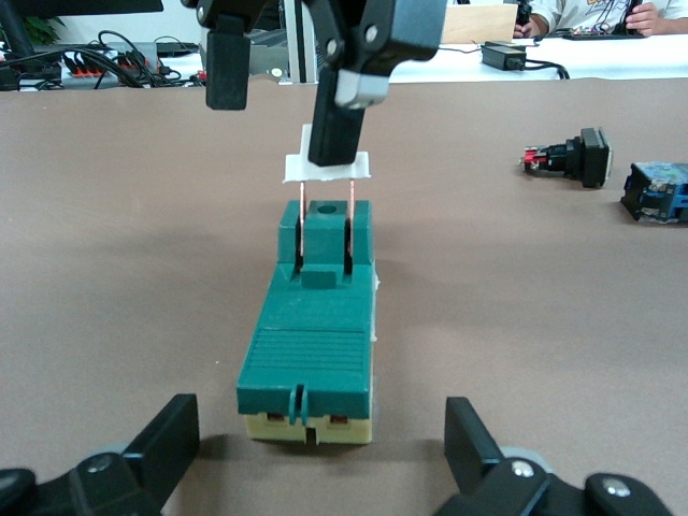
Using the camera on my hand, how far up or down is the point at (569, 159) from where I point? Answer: Move 129 millimeters up.
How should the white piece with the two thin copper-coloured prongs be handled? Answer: Gently, by the white part, without bending the prongs
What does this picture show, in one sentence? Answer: A robot gripper holds a white piece with two copper-coloured prongs at the slots of a green and cream plastic block on a brown tabletop, with two black gripper fingers in the foreground and cables and a person's hands in the background.
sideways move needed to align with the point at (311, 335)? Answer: Roughly 3 millimeters left for the point at (311, 335).
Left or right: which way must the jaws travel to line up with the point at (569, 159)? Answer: For the point at (569, 159), it's right.
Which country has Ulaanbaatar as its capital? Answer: Mongolia
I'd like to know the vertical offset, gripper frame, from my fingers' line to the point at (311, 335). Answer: Roughly 37 millimeters up.
